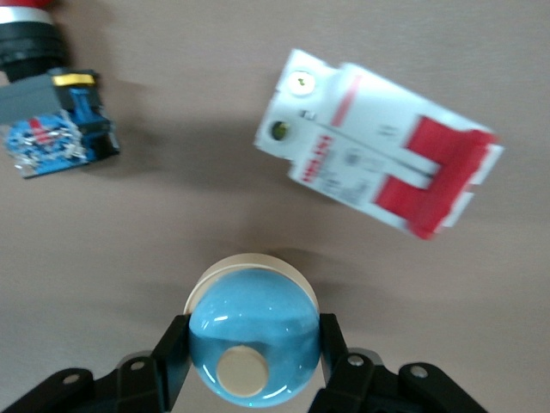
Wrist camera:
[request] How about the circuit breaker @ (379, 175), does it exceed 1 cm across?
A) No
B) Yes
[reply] B
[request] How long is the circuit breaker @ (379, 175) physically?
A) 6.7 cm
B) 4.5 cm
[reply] A
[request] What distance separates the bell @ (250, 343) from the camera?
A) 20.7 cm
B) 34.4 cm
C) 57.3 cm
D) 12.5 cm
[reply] D
